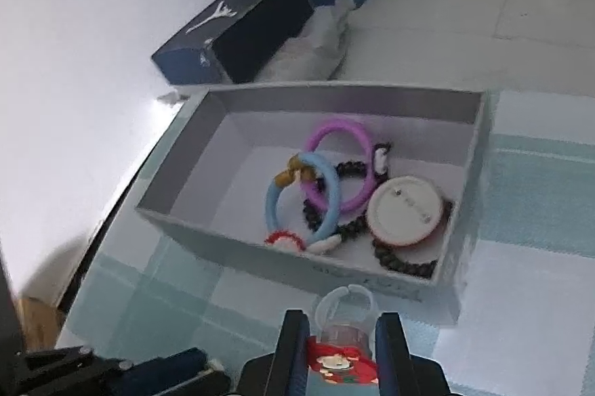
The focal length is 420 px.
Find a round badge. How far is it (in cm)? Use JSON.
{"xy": [406, 206], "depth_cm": 21.8}
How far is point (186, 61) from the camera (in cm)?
87.4
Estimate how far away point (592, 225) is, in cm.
18.7
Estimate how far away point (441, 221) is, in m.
0.213
